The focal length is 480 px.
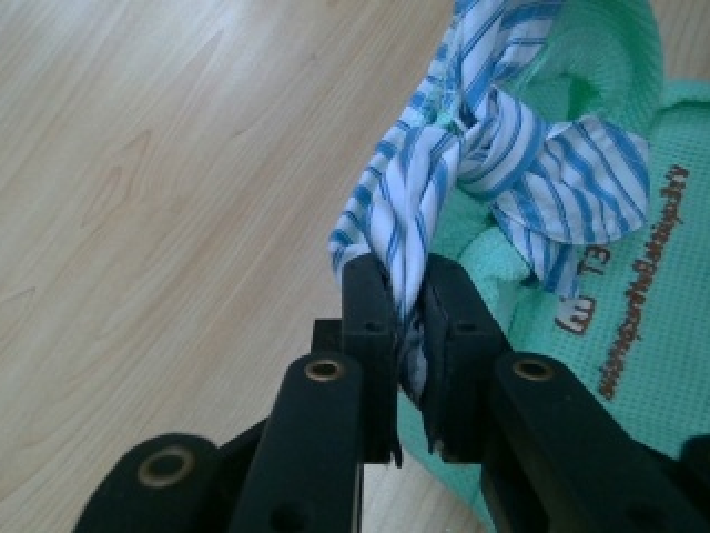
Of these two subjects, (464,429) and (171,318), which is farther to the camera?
(171,318)

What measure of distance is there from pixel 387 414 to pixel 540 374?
2.4 centimetres

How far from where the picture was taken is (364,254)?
95 mm

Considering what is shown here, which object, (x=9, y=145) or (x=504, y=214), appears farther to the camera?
(x=9, y=145)

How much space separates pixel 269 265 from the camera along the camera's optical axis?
0.212 m

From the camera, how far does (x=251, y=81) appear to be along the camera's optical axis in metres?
0.250

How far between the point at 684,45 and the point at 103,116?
11.34 inches

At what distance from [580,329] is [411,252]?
11.6cm

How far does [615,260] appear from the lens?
180mm

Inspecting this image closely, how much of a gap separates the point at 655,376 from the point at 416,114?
13.2 centimetres

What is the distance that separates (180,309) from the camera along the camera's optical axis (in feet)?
0.695

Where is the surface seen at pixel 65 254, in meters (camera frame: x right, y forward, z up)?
(-0.144, 0.234, 0.006)

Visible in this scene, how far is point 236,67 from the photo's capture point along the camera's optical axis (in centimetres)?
25.6

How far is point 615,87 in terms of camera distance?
4.38 inches

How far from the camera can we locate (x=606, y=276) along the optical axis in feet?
0.585

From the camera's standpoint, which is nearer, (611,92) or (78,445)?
(611,92)

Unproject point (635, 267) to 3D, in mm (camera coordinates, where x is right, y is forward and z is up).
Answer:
(103, 178, 0)
